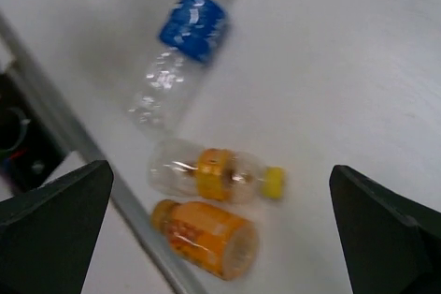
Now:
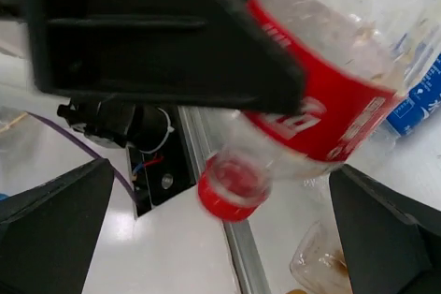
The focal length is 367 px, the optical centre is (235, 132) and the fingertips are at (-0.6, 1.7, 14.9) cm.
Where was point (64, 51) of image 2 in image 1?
out of view
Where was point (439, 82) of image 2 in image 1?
[212, 18]
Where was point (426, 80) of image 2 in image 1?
[202, 17]
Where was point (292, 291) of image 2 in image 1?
[160, 202]
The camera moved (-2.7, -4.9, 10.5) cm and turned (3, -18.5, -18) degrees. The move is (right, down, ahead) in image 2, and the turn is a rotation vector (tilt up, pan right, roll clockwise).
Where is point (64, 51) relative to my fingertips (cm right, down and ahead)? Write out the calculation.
In image 1: out of view, so can't triangulate
Depth by eye ≈ 13.1 cm
Right of the camera = (x − centre x) × depth / focal length = (64 − 235) × 13.1 / 367 = -6.1 cm
Down from the camera = (y − centre y) × depth / focal length = (51 − 132) × 13.1 / 367 = -2.9 cm
Offset = (right, down, depth) − fingertips = (-6.1, -2.9, 13.1) − (-0.6, 1.7, 14.9) = (-5.5, -4.6, -1.8) cm
Between the fingers? no
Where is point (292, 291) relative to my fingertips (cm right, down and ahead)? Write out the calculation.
In image 1: (160, 202)
Lens distortion: small
With the camera's turn undone = (160, 202) rotated by (-3, 18.5, 18) degrees = (257, 212)
Disparity in y = 212 − 291 = -79 px
Pixels from centre = 212 − 132 = 80 px
Depth = (focal length × move down − pixels from centre × move ahead) / disparity = (367 × (-4.9) − 80 × 10.5) / (-79) = (-1798.3 − 840) / (-79) = -2638.3 / (-79) = 33.4 cm
Right of the camera = (x − centre x) × depth / focal length = (292 − 235) × 33.4 / 367 = 5.2 cm
Down from the camera = (y − centre y) × depth / focal length = (291 − 132) × 33.4 / 367 = 14.5 cm
Offset = (right, down, depth) − fingertips = (5.2, 14.5, 33.4) − (-0.6, 1.7, 14.9) = (5.8, 12.8, 18.5) cm
Between the fingers? no
